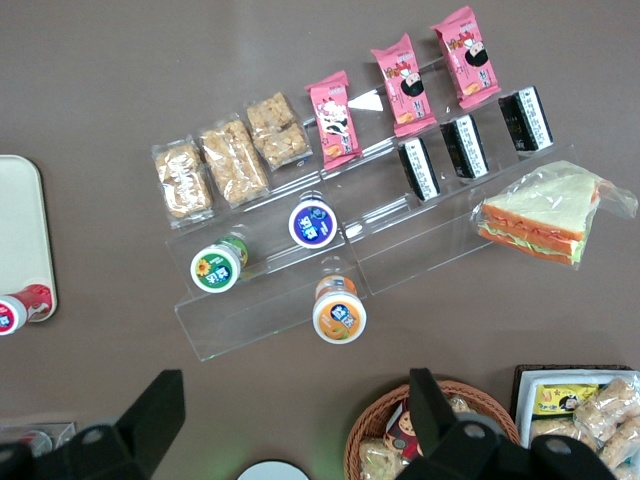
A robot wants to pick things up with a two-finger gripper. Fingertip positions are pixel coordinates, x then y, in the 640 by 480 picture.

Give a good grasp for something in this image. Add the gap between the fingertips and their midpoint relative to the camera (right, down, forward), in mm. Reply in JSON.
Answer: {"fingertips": [[311, 138], [357, 117]], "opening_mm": 71, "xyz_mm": [14, -161, 549]}

